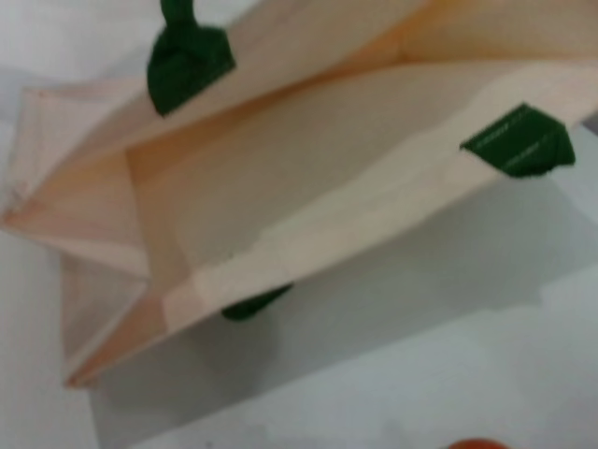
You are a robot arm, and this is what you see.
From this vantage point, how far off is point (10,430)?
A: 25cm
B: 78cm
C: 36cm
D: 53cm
A
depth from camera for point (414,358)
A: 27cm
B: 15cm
A
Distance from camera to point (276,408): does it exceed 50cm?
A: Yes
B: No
B
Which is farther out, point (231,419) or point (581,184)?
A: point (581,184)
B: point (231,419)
A
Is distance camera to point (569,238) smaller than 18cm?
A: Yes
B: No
B
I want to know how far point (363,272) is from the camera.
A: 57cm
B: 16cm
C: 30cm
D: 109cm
C
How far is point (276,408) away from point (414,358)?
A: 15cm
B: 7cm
B
